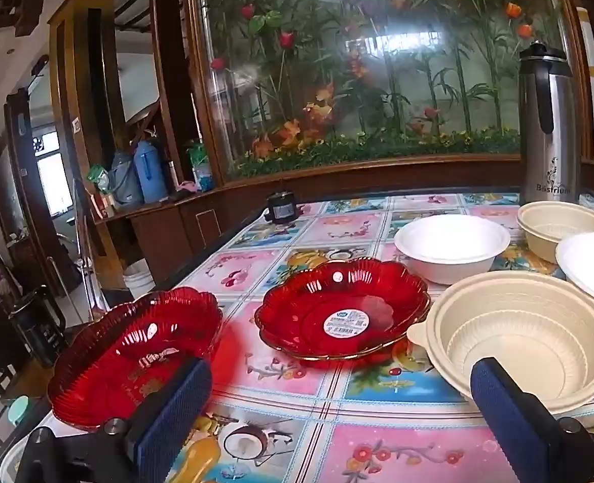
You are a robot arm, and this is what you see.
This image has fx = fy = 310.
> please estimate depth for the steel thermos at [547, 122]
336 mm.
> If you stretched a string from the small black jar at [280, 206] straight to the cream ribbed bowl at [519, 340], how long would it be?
502 mm.
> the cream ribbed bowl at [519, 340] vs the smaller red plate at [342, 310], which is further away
The smaller red plate.
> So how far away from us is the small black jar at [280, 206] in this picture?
627 mm.
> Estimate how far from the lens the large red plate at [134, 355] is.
300 mm.
